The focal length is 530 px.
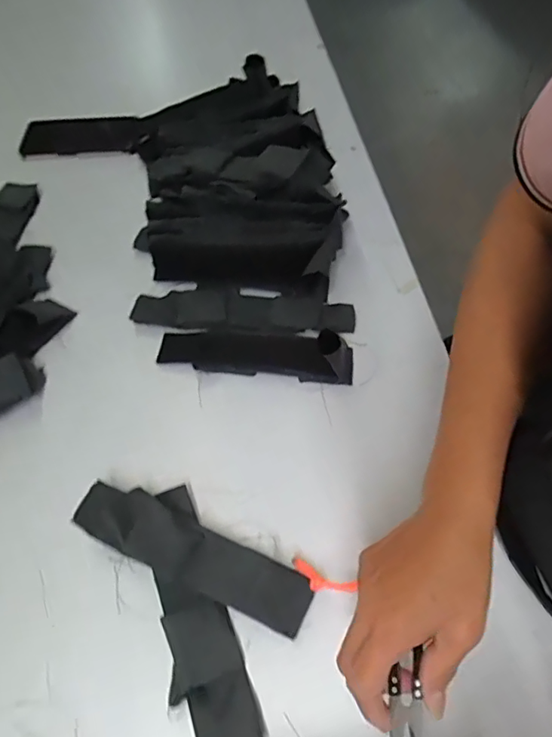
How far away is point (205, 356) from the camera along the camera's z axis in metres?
0.540

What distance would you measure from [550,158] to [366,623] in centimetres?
27.6

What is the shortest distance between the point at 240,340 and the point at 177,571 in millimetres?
234

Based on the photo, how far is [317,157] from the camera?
1.836 feet

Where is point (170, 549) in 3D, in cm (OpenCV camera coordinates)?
(-8.2, 14.2, 41.2)

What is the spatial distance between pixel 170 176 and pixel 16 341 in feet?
0.842

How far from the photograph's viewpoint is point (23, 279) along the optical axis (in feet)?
2.080

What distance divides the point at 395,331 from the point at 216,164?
0.910 feet

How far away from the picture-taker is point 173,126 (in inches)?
27.09

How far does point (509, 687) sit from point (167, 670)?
10.75 inches

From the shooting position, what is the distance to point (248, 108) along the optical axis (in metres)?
0.705

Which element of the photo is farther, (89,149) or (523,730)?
(89,149)

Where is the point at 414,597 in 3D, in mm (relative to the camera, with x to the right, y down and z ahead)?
(75, 124, 285)

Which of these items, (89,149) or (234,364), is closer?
(234,364)

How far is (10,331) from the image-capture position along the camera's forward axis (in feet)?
1.805

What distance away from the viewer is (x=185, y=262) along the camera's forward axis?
23.06 inches

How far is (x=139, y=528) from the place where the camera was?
418mm

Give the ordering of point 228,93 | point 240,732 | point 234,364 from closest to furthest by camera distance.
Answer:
1. point 240,732
2. point 234,364
3. point 228,93

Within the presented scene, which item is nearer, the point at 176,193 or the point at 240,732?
the point at 240,732

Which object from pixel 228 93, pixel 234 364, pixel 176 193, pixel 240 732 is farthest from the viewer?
pixel 228 93

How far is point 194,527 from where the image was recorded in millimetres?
425

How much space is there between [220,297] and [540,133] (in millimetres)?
358

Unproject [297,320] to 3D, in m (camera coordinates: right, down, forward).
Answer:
(0.022, -0.050, 0.550)
